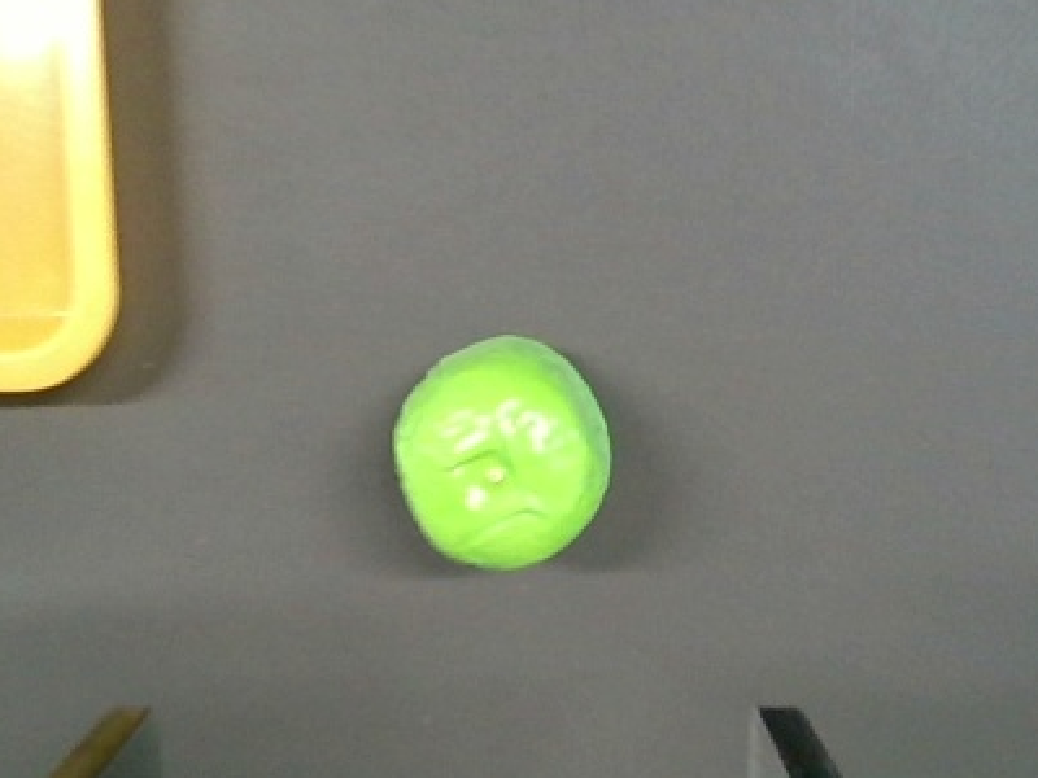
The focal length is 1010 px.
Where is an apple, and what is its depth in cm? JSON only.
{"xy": [502, 455], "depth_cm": 30.9}
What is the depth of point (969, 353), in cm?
36.1
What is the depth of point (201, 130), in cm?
36.3
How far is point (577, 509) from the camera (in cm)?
31.5
